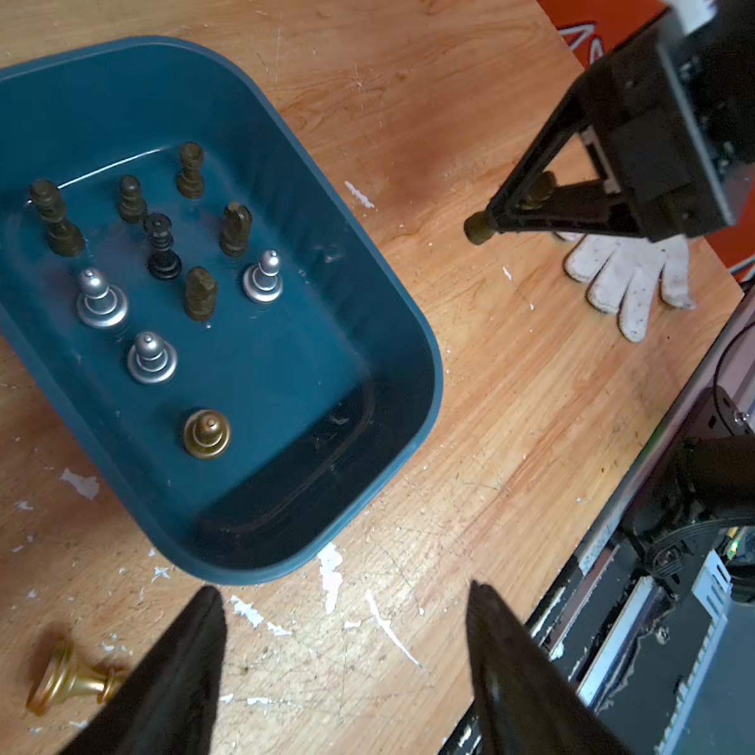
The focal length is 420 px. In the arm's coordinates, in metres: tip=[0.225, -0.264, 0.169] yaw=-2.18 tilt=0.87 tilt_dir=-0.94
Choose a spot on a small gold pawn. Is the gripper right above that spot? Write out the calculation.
Small gold pawn: at (71, 680)
Going straight down, the gripper lands at: (265, 569)
Error right in the picture ≈ -0.069 m
Error up in the picture ≈ -0.042 m
Picture right, in the arm's axes = (cos(yaw), sin(yaw)) = (cos(-2.18), sin(-2.18)) = (-0.572, -0.820)
Picture up, in the arm's axes = (-sin(yaw), cos(yaw)) = (0.820, -0.572)
Move = error right * picture right + error up * picture up = -0.069 * (-0.572, -0.820) + (-0.042) * (0.820, -0.572) = (0.005, 0.081) m
New position = tip + move = (0.225, -0.264) + (0.005, 0.081) = (0.230, -0.183) m
Length of the move = sqrt(0.005^2 + 0.081^2) = 0.081 m
Lined up (within 0.02 m)? 0.081 >= 0.02, so no
